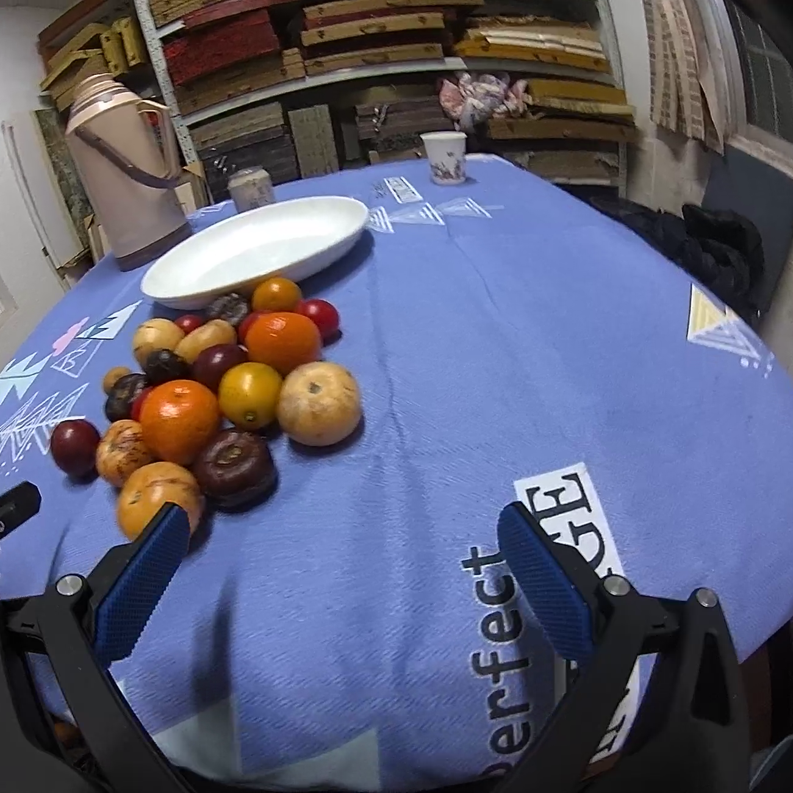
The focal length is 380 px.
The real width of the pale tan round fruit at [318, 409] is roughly four centimetres.
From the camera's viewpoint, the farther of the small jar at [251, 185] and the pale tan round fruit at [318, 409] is the small jar.
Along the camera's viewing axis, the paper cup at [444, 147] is forty-six centimetres out.
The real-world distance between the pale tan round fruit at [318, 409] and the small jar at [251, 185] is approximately forty-six centimetres.
